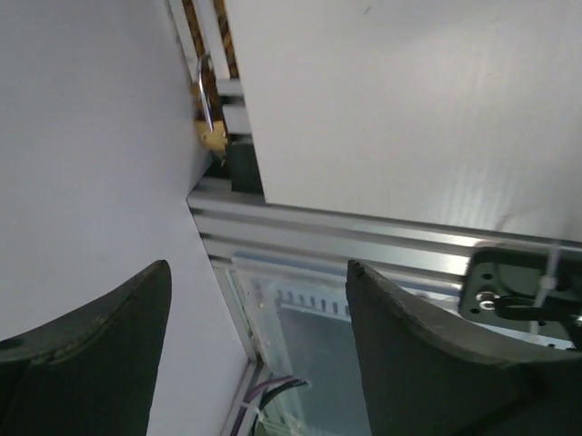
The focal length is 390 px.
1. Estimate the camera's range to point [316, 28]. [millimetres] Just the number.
197
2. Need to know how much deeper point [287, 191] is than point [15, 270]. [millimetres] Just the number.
101
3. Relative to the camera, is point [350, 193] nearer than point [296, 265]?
Yes
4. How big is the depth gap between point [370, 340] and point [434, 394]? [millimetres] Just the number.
41
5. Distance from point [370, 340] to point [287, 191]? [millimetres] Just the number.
176
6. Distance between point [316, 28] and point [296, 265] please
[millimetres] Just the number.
191
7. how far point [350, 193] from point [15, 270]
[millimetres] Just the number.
197
